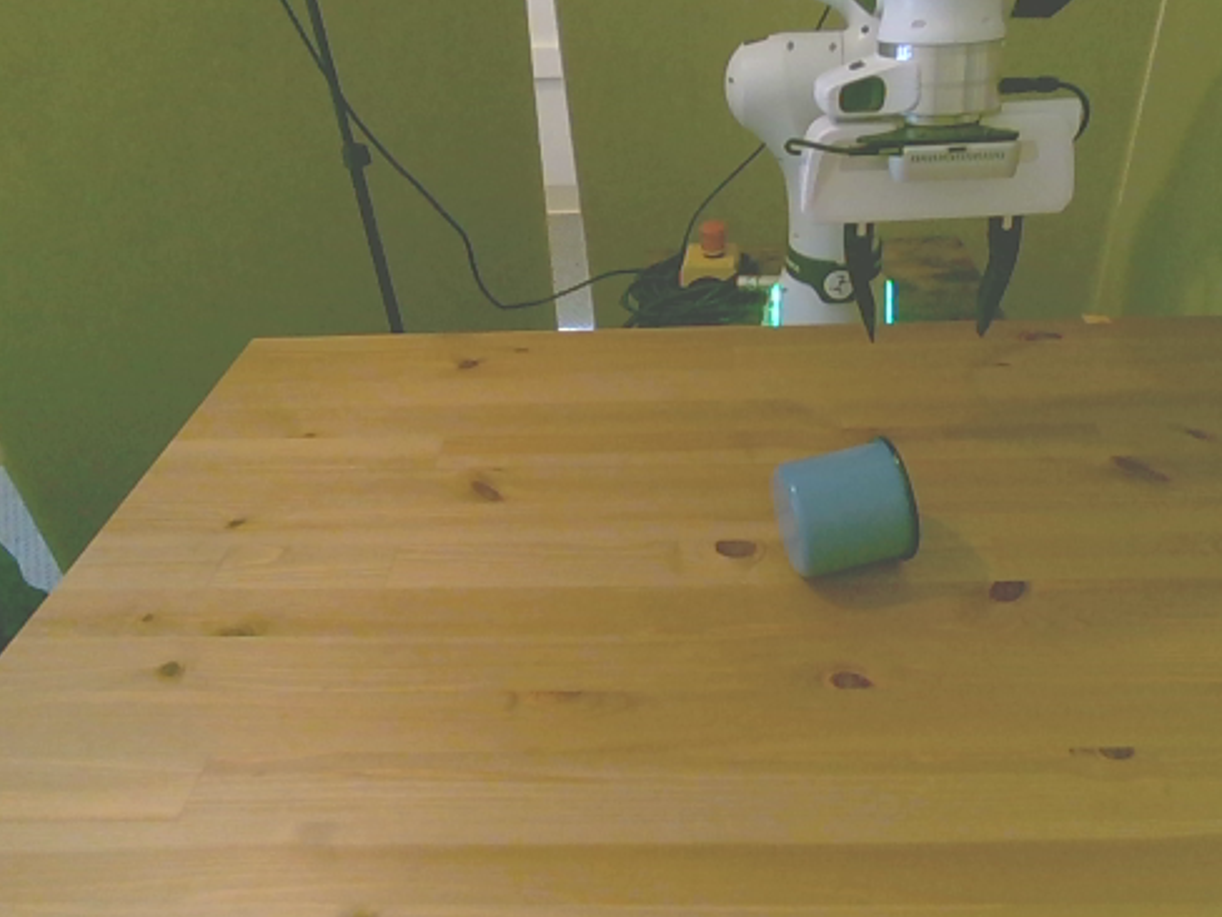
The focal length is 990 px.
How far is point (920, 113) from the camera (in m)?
0.669
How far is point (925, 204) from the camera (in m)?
0.718
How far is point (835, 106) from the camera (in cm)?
67.6
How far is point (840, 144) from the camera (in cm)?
69.9
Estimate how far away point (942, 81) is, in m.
0.655
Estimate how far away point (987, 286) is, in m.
0.753
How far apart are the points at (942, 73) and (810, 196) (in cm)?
12.3
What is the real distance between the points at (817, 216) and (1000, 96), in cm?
14.9
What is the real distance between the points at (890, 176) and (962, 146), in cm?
5.4
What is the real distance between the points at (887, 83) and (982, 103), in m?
0.066
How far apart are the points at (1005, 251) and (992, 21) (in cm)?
17.0
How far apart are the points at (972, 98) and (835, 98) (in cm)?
9.2
